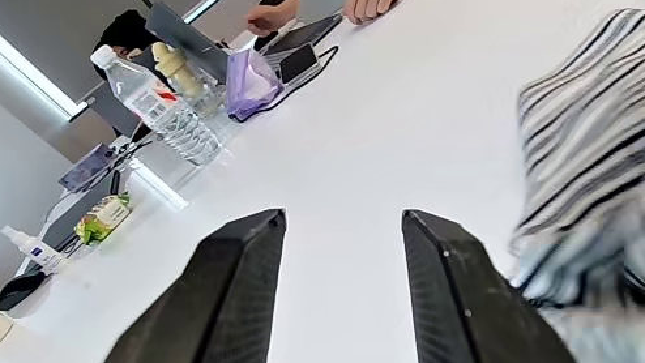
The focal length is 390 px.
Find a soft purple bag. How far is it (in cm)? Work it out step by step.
Location: (250, 84)
Edges: (229, 51), (262, 110)
Apparent size = √((262 − 229)² + (110 − 51)²) = 68 px
Actual size ≈ 13.4 cm
Depth = focal length × actual size ÷ apparent size = 390 × 13.4 ÷ 68 = 76.9 cm
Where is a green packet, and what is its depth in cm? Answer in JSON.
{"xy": [102, 218], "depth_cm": 69.8}
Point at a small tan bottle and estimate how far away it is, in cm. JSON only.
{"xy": [179, 67], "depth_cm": 83.6}
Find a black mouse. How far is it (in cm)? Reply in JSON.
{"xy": [20, 289], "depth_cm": 72.0}
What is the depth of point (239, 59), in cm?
73.1
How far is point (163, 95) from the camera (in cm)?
61.4
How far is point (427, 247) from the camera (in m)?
0.08
